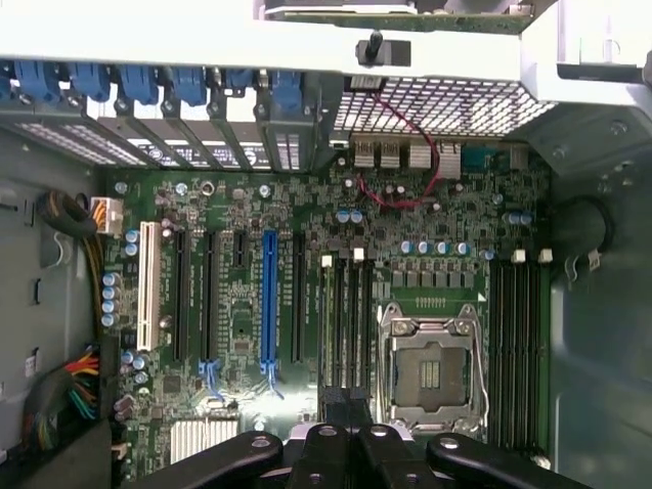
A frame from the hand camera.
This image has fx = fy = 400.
Prompt: How big is the depth gap between the socket near 428,372 and the point at 451,73 in centimetres? A rough figure will do.
Response: 15 centimeters.

Prompt: Which is at a greater distance from the camera, the point at 148,375 or the point at 245,49?
Response: The point at 148,375.

Prompt: Give me the range from the camera to the point at 575,400. (in centimetres) A rough figure will do.
Response: 28 centimeters.

Prompt: How much farther than the point at 594,33 is the point at 133,370 from the camera in centimetres? A rough figure will do.
Response: 11 centimeters.

Prompt: Checking: how far is the point at 201,59 from my camera right now in centimetres? A rough figure will do.
Response: 14 centimeters.

